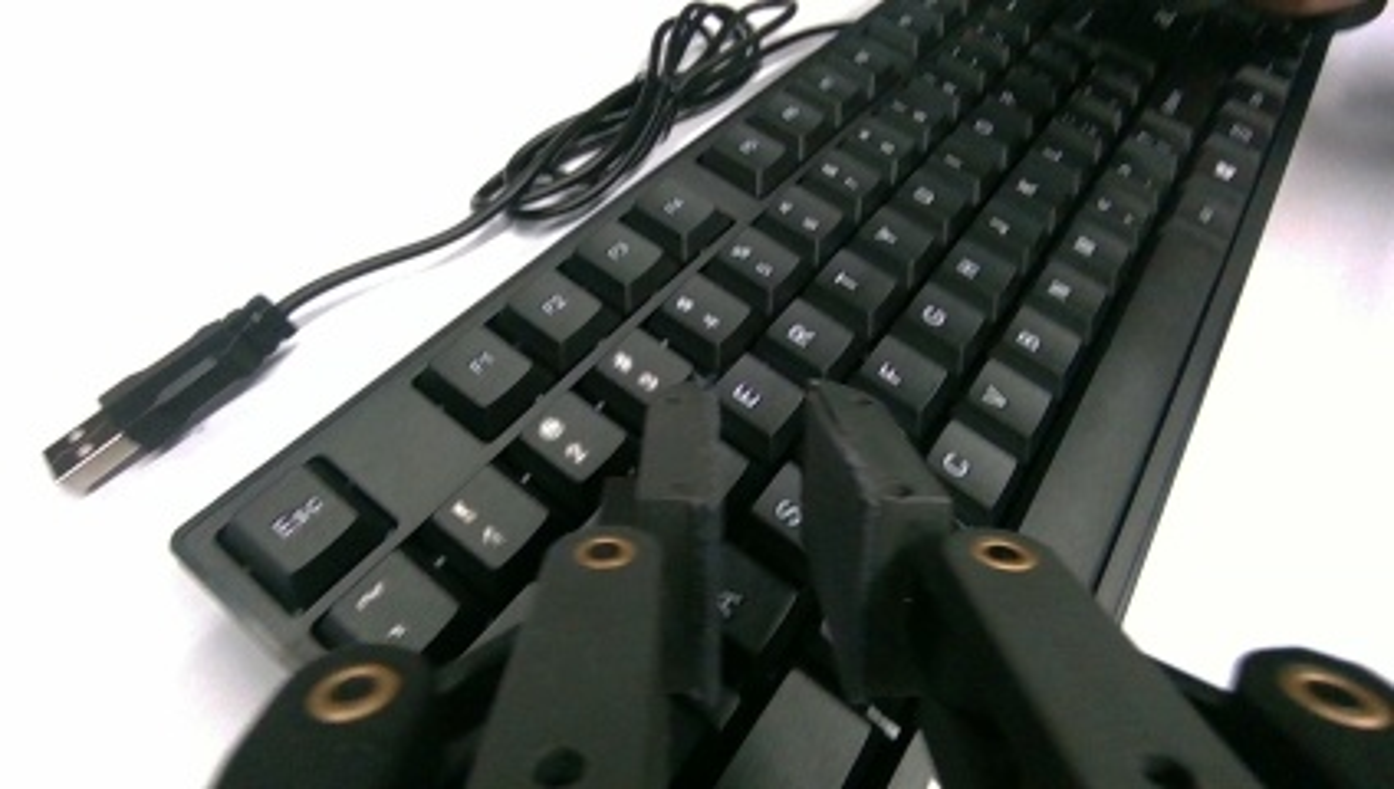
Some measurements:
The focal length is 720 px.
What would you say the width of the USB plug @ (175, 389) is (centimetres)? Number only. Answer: 1.3
